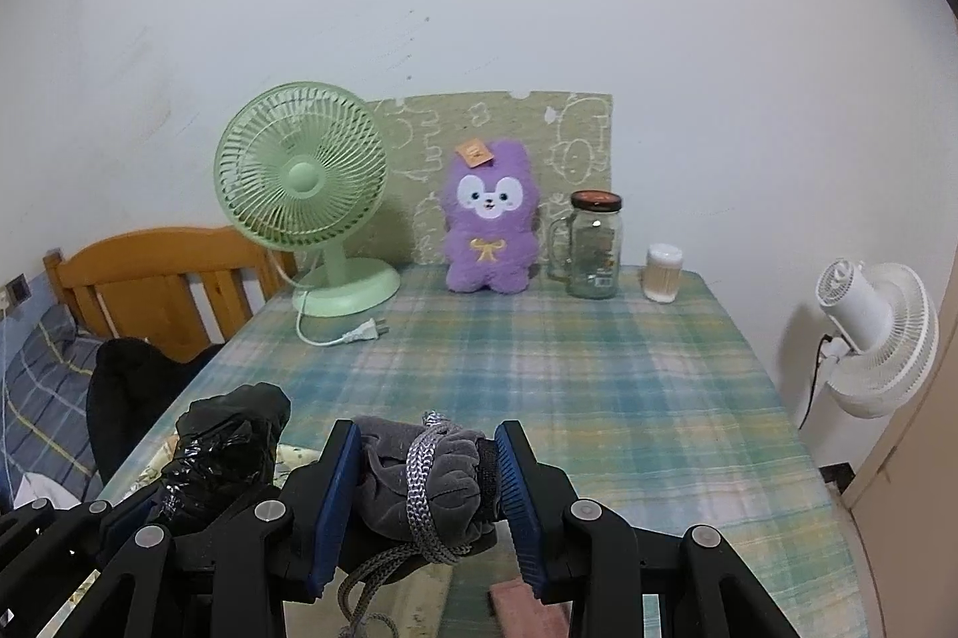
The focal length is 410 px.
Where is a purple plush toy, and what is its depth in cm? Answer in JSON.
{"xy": [488, 202], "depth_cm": 54.5}
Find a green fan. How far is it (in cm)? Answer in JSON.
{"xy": [302, 157], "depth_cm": 42.7}
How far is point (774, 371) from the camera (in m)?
0.655
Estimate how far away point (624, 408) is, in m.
0.365
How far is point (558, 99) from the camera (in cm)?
52.0
